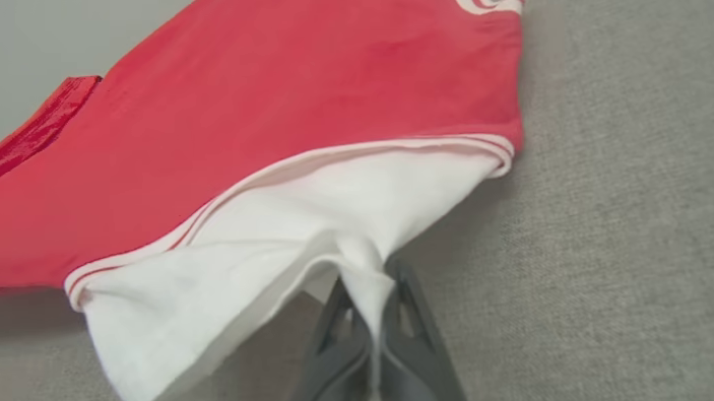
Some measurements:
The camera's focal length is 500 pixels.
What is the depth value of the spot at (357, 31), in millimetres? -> 226 mm
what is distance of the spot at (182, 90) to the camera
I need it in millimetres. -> 284 mm
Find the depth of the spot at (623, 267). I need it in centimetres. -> 12.4 cm
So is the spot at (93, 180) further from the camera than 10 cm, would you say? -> yes
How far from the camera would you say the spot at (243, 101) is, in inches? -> 9.6 in
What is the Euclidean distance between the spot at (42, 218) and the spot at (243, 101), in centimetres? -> 11.4 cm
